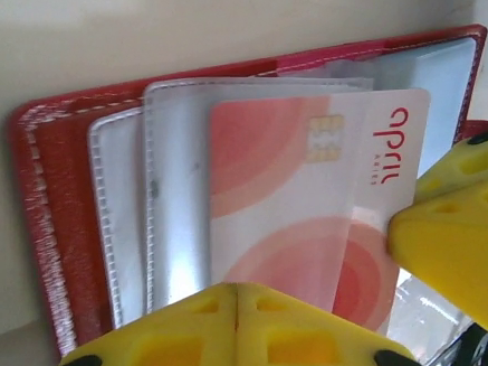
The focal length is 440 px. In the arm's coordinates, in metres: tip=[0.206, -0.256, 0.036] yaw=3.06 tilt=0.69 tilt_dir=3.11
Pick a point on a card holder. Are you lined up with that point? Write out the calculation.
Card holder: pixel (40, 188)
Going straight down, the gripper lands at: (205, 277)
Offset right in the image ≈ -0.030 m
Offset up in the image ≈ 0.033 m
Image right, in the arm's axes = (cos(yaw), sin(yaw)) = (cos(3.06), sin(3.06)) = (-0.997, 0.082)
Image up, in the arm's axes = (-sin(yaw), cos(yaw)) = (-0.082, -0.997)
Move = offset right × image right + offset up × image up = -0.030 × (-0.997, 0.082) + 0.033 × (-0.082, -0.997) = (0.027, -0.035) m
New position = tip + move = (0.206, -0.256) + (0.027, -0.035) = (0.233, -0.291) m
Distance to move = √(0.027² + (-0.035)²) = 0.044 m
Lined up (within 0.02 m)? 0.044 ≥ 0.02, so no
